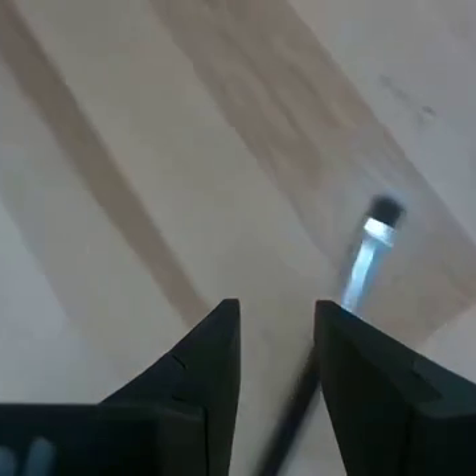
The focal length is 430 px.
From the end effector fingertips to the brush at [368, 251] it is 0.053 m.
